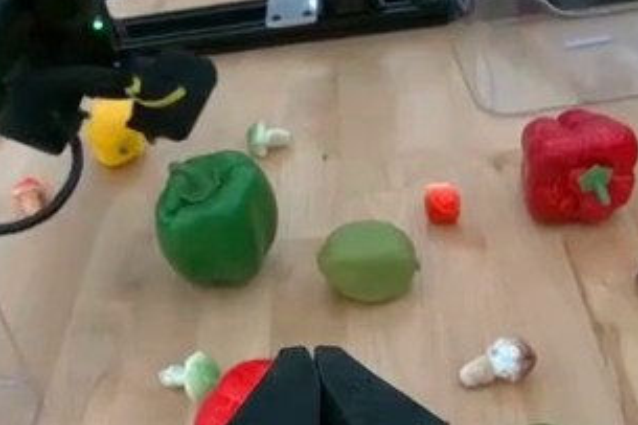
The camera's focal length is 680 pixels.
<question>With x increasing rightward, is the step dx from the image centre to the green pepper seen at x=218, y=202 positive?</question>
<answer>No</answer>
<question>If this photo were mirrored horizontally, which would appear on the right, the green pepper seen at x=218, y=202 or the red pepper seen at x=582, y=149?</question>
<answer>The green pepper</answer>
